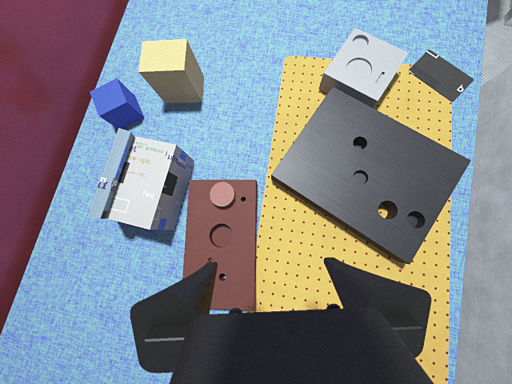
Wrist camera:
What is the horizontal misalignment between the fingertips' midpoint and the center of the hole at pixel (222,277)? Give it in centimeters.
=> 8.6
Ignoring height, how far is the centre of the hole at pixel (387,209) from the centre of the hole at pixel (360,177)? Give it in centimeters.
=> 5.7
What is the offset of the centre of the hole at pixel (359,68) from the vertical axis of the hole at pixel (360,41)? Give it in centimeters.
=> 4.7
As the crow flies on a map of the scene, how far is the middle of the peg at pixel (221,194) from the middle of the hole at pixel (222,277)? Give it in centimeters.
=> 11.8
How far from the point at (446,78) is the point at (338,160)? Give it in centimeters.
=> 23.6
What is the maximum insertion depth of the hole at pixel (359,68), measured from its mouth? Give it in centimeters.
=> 0.4
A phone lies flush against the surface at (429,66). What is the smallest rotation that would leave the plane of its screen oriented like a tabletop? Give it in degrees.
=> 0
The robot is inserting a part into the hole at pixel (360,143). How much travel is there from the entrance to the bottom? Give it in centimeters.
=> 2.1
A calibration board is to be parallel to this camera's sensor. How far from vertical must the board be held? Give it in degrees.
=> 79
